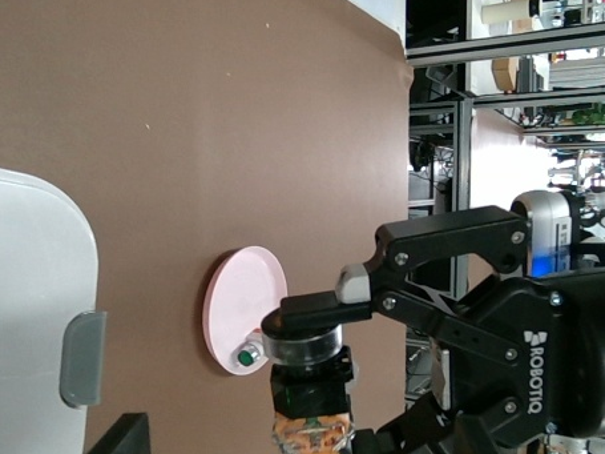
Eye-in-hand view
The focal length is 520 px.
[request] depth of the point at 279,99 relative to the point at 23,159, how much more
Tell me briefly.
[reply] Roughly 13.3 inches.
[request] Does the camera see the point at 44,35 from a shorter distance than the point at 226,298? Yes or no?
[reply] Yes.
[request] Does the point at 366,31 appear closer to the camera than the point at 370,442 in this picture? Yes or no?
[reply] No.
